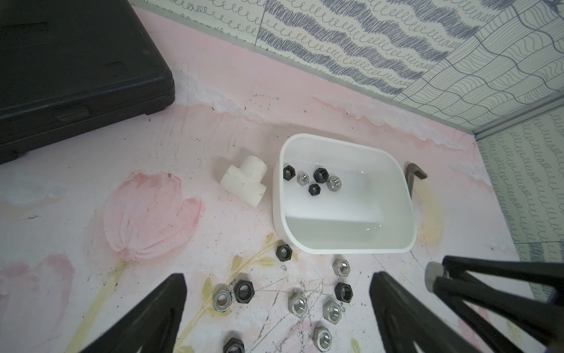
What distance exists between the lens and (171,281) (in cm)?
8.6

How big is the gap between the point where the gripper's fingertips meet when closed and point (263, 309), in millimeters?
206

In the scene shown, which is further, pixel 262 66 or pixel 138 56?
pixel 262 66

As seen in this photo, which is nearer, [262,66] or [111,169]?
[111,169]

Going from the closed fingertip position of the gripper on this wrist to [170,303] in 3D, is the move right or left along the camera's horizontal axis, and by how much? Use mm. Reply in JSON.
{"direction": "left", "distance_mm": 45}

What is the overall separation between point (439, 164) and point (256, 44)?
561mm

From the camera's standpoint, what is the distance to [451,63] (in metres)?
0.47

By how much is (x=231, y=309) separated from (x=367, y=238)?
0.25 metres

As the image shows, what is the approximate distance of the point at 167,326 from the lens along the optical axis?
82mm

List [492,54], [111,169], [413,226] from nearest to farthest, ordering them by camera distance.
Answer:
[111,169]
[413,226]
[492,54]

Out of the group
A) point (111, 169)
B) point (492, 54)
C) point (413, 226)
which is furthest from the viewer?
point (492, 54)

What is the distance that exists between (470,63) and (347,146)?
405 mm

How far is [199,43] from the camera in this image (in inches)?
15.08

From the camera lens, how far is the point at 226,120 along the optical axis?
13.39 inches

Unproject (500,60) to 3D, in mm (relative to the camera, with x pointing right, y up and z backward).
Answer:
(519, 245, -462)

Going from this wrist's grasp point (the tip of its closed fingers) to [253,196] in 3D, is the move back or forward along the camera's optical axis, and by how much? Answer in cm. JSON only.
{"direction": "forward", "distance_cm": 18.0}

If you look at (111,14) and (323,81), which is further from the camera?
(323,81)

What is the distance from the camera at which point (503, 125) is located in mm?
619

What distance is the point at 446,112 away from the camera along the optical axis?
61.0 centimetres

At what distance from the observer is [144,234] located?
24.4cm

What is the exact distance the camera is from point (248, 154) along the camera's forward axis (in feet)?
1.09

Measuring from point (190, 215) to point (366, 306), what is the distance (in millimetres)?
302

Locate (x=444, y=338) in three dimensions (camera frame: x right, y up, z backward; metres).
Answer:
(0.050, -0.047, -0.060)

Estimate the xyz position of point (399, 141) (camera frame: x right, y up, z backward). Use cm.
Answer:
(30.9, 7.5, -51.0)

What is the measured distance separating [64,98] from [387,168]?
1.594 feet

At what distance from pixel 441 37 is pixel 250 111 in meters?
0.44

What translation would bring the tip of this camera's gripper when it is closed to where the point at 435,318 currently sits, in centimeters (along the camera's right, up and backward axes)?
(5.3, 0.4, 2.8)
